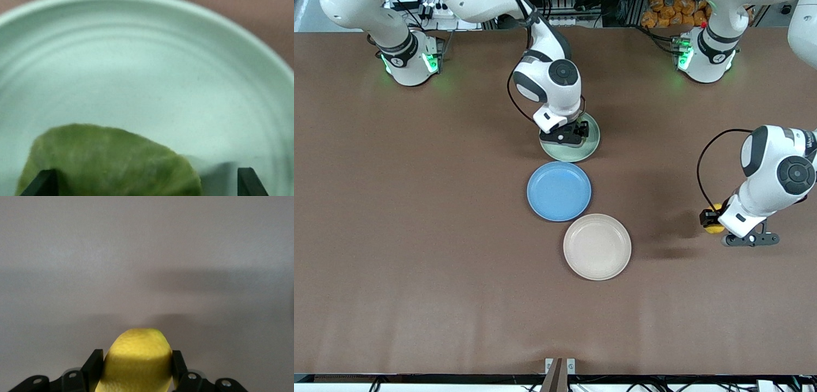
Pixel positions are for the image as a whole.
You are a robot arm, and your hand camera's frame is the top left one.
If I'm looking through this camera, how far away is the lettuce @ (121,187)?
Answer: 5.4 inches
How far laterally do the gripper fingers have to travel to be aligned with the lettuce @ (121,187)?
Answer: left 0.4 inches
